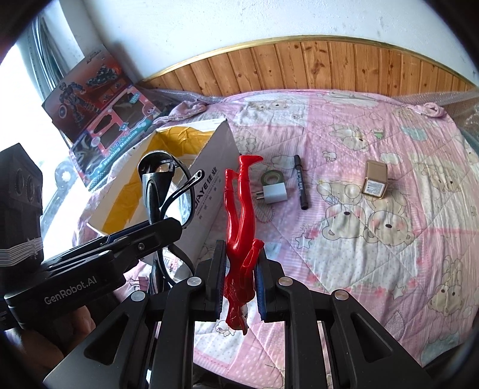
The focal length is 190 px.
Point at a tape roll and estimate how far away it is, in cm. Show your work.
Position in the image: (271, 177)
Opposite edges: (260, 179), (283, 175)
Apparent span = sqrt((283 - 260)**2 + (179 - 175)**2) = 23 px
Physical span ~ 4.8 cm
Depth = focal length * physical span / apparent span = 190 * 4.8 / 23 = 39.7 cm
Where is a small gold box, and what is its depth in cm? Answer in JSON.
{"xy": [374, 184], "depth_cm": 25.7}
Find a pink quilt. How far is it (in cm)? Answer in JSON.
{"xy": [358, 239], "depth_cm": 24.7}
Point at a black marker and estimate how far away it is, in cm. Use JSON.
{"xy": [303, 200], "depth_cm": 31.5}
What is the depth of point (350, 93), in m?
0.49
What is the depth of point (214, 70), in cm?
61.8
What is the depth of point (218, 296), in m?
0.07
